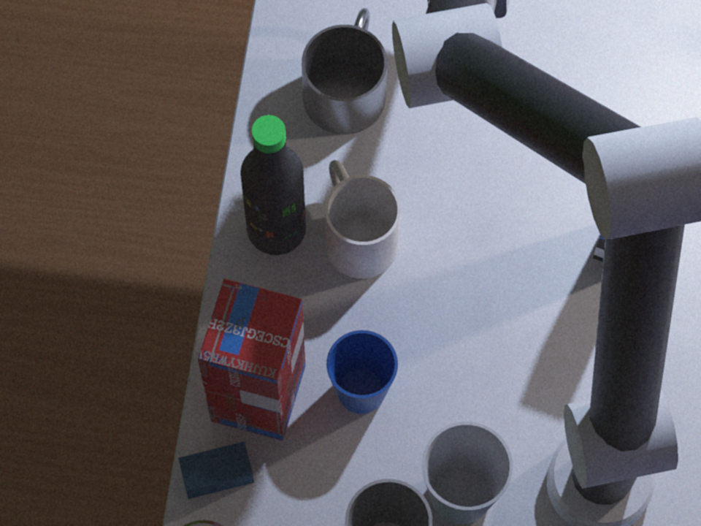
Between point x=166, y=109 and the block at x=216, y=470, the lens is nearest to the block at x=216, y=470.
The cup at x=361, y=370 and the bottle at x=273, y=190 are 21 centimetres apart.
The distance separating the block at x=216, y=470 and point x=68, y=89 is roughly 130 centimetres.
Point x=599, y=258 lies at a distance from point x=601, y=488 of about 27 centimetres.
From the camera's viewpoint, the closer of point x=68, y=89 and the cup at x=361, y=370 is the cup at x=361, y=370.
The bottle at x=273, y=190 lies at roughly 187 centimetres from the camera.
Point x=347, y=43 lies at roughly 205 centimetres from the camera.
